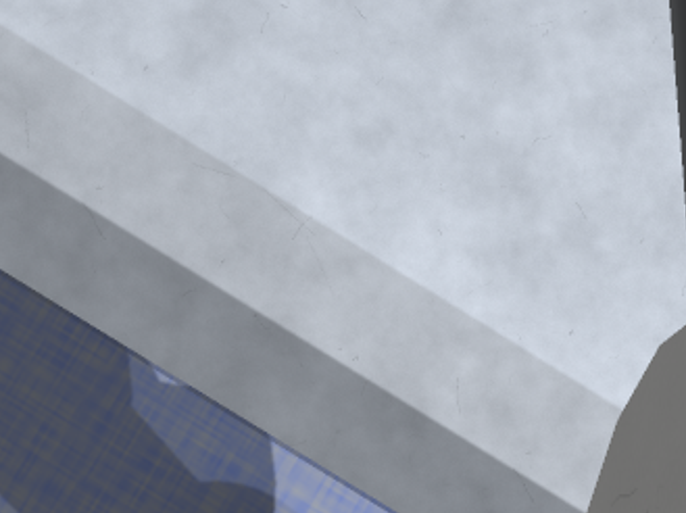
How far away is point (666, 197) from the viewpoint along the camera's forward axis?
5.194 ft

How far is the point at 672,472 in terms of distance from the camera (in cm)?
24.0

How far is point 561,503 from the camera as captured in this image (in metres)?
1.537

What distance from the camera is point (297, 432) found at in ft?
4.941

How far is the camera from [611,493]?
261mm

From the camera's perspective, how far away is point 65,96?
4.943 feet
